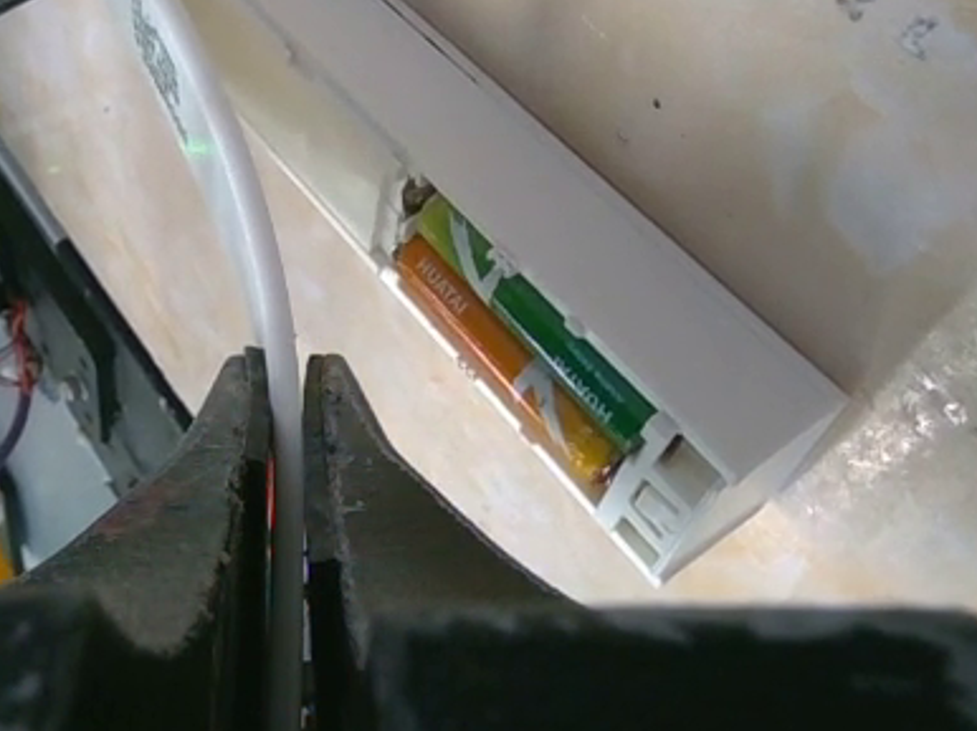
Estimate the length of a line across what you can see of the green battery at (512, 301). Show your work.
True size ≈ 4.1 cm
Endpoints: (422, 211), (640, 429)
Size in pixels = √((640 - 422)² + (429 - 211)²) = 308 px
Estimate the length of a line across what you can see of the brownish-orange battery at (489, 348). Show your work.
True size ≈ 4.3 cm
Endpoints: (400, 246), (605, 480)
Size in pixels = √((605 - 400)² + (480 - 246)²) = 311 px
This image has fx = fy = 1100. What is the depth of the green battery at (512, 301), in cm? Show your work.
Distance from the camera = focal length · true size / size in pixels = 1100 · 4.1 / 308 = 14.6 cm
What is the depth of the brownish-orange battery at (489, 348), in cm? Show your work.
Distance from the camera = focal length · true size / size in pixels = 1100 · 4.3 / 311 = 15.2 cm
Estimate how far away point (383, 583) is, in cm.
7.5
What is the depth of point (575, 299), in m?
0.134
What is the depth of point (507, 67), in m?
0.161
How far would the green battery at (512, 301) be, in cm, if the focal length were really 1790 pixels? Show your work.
Distance from the camera = focal length · true size / size in pixels = 1790 · 4.1 / 308 = 23.8 cm
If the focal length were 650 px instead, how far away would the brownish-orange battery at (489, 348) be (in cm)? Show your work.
Distance from the camera = focal length · true size / size in pixels = 650 · 4.3 / 311 = 9.0 cm
